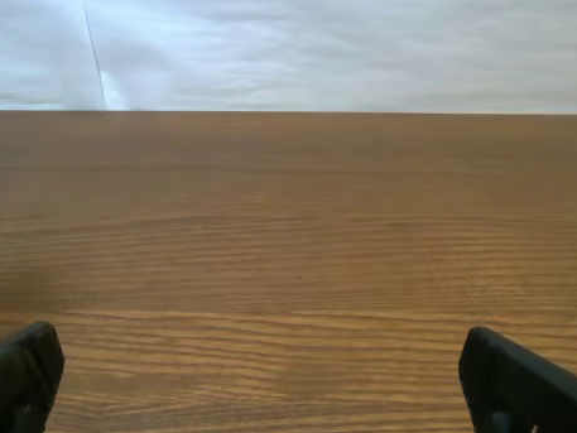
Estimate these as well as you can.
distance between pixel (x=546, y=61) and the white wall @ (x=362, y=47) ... 25.5 centimetres.
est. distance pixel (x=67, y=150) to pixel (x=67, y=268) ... 22.3 centimetres.
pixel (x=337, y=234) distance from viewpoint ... 39.4 centimetres.
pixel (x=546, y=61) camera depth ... 59.4 centimetres.
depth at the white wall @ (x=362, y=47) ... 57.0 centimetres.
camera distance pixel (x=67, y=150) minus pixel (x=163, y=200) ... 7.5 centimetres.
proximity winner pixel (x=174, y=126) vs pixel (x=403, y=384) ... Pixel (x=403, y=384).
